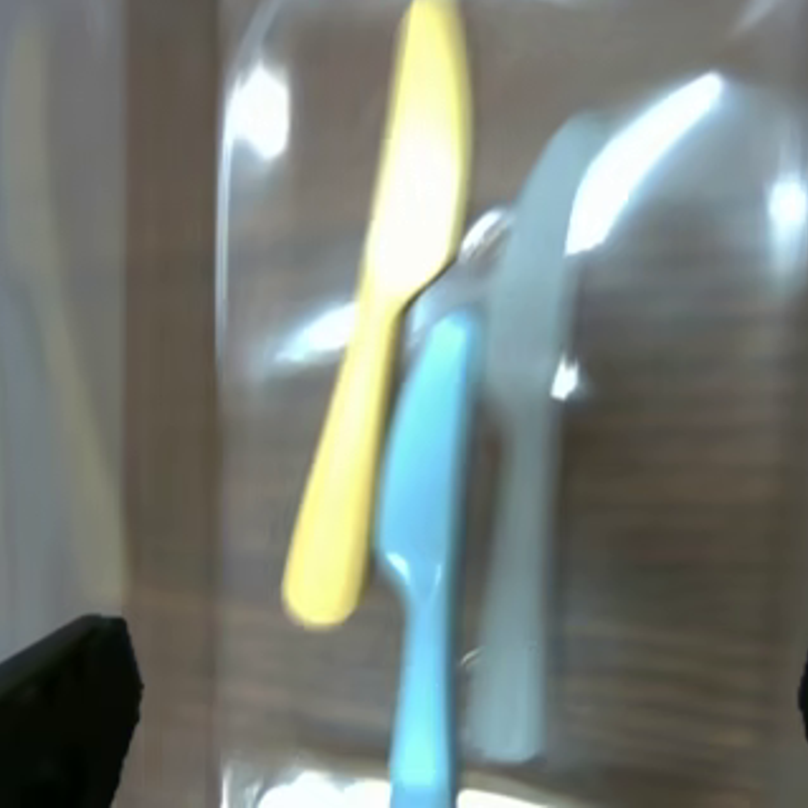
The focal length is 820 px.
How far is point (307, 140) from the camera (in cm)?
22.7
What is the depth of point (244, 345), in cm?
23.6
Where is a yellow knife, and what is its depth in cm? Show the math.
Pixel: (419, 208)
Edge pixels: (324, 627), (456, 5)
Apparent size = sqrt((456 - 324)**2 + (627 - 5)**2) = 636 px
True size ~ 17.6 cm
Distance from the camera = focal length * true size / apparent size = 820 * 17.6 / 636 = 22.7 cm
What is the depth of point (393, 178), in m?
0.218
